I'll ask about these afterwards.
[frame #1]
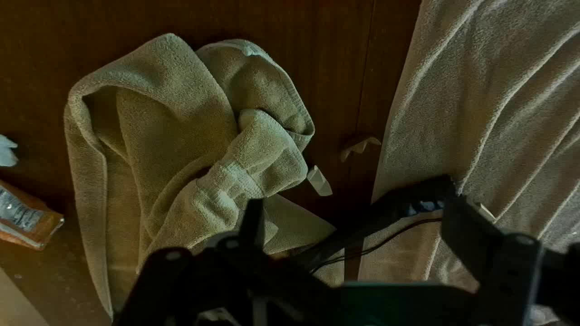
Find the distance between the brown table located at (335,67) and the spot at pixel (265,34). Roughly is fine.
Around 5 inches.
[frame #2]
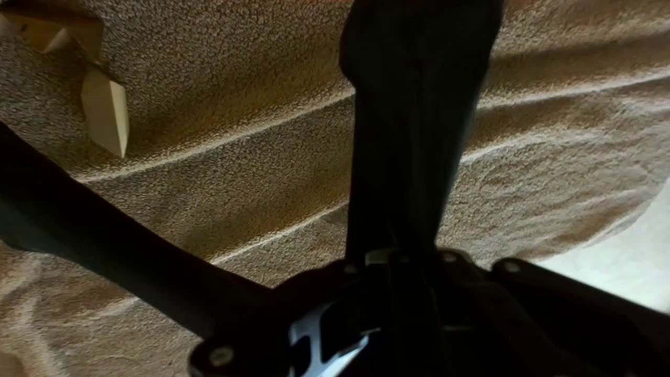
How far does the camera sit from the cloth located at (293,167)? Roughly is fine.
The depth is 14 inches.
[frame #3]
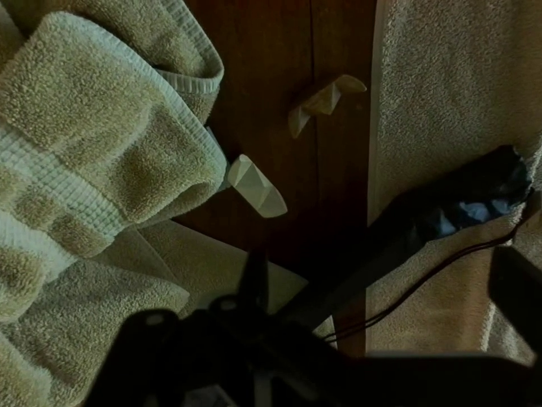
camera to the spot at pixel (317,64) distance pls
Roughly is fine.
It's 14 inches away.
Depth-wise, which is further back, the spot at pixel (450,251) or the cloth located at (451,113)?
The spot at pixel (450,251) is deeper.
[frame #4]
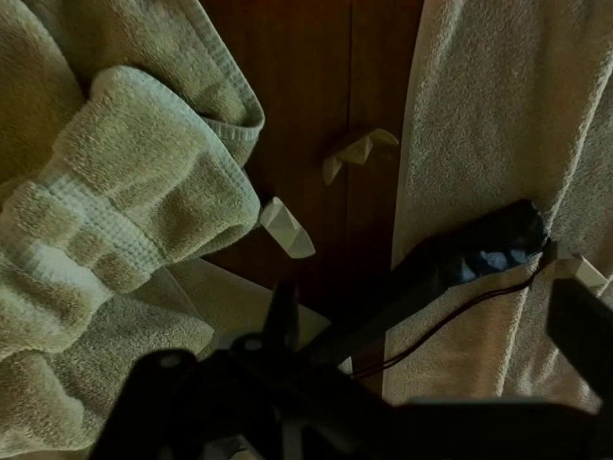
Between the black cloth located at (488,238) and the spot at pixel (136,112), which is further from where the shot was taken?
I'd go with the black cloth located at (488,238).
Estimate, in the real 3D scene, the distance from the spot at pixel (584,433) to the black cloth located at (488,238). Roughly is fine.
roughly 16 inches
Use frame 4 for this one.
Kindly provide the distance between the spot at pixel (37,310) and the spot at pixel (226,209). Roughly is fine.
roughly 6 inches
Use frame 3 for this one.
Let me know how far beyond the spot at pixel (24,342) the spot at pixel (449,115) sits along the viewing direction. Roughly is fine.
Looks like 2 inches.
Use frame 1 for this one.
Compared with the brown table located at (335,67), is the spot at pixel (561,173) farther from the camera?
Yes
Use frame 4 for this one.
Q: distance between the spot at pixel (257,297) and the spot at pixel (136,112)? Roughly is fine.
It's about 10 inches.
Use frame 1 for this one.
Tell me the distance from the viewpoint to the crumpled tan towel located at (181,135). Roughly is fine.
About 21 inches.
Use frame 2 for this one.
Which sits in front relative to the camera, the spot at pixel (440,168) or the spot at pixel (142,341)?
The spot at pixel (440,168) is closer to the camera.
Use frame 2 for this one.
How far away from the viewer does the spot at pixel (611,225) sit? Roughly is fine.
Roughly 20 inches.
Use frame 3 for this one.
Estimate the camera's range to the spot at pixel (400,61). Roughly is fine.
That's 14 inches.
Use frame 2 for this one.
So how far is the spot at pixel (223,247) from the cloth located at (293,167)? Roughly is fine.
About 5 inches apart.
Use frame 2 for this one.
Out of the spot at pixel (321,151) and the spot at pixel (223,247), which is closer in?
That would be the spot at pixel (321,151).
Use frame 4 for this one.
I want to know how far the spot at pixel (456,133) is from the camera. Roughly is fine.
That's 17 inches.
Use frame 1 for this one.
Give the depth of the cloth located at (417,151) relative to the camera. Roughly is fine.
Looks like 25 inches.
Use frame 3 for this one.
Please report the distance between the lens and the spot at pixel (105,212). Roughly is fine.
The spot at pixel (105,212) sits about 13 inches away.
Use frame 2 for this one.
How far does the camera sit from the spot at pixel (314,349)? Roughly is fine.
That's 4 inches.
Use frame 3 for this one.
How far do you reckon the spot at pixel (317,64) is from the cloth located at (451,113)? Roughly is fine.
They're about 6 inches apart.
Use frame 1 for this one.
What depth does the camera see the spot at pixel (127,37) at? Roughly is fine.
The depth is 19 inches.
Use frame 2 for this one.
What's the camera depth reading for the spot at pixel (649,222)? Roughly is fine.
Close to 21 inches.
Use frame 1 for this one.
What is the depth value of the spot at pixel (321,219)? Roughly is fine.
The spot at pixel (321,219) sits about 28 inches away.
